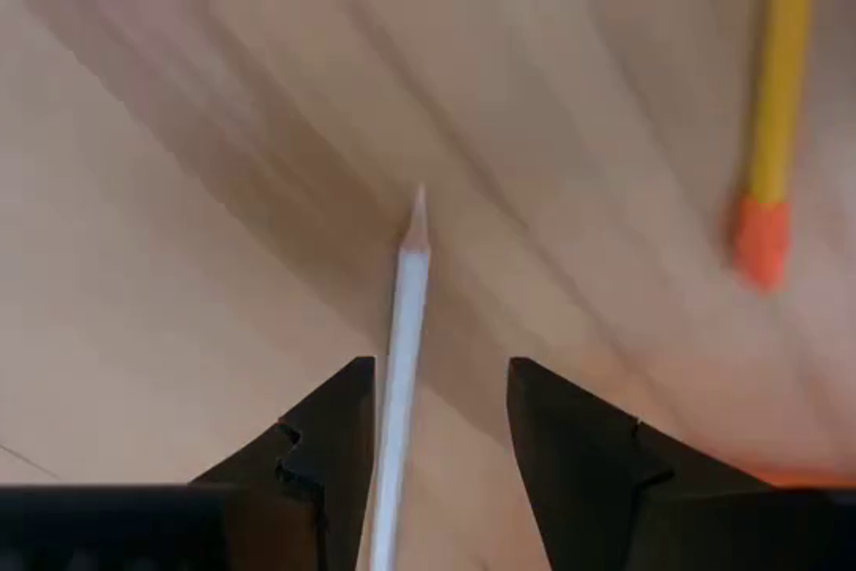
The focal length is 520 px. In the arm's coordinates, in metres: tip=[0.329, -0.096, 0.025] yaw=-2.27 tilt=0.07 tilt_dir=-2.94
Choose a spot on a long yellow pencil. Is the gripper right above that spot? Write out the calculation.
Long yellow pencil: at (763, 229)
Spot straight below the gripper: (432, 313)
Error right in the picture ≈ 0.084 m
Error up in the picture ≈ 0.022 m
Picture right, in the arm's axes = (cos(yaw), sin(yaw)) = (cos(-2.27), sin(-2.27)) = (-0.644, -0.765)
Picture up, in the arm's axes = (-sin(yaw), cos(yaw)) = (0.765, -0.644)
Move = error right × picture right + error up × picture up = 0.084 × (-0.644, -0.765) + 0.022 × (0.765, -0.644) = (-0.037, -0.078) m
Goal = tip + move = (0.329, -0.096) + (-0.037, -0.078) = (0.292, -0.174) m
Distance to move = √((-0.037)² + (-0.078)²) = 0.086 m
Lined up (within 0.02 m)? 0.086 ≥ 0.02, so no
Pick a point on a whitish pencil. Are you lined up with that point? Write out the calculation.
Whitish pencil: at (414, 251)
Spot straight below the gripper: (432, 313)
Error right in the picture ≈ -0.006 m
Error up in the picture ≈ 0.018 m
Picture right, in the arm's axes = (cos(yaw), sin(yaw)) = (cos(-2.27), sin(-2.27)) = (-0.644, -0.765)
Picture up, in the arm's axes = (-sin(yaw), cos(yaw)) = (0.765, -0.644)
Move = error right × picture right + error up × picture up = -0.006 × (-0.644, -0.765) + 0.018 × (0.765, -0.644) = (0.018, -0.007) m
Goal = tip + move = (0.329, -0.096) + (0.018, -0.007) = (0.347, -0.103) m
Distance to move = √(0.018² + (-0.007)²) = 0.019 m
Lined up (within 0.02 m)? 0.019 < 0.02, so yes
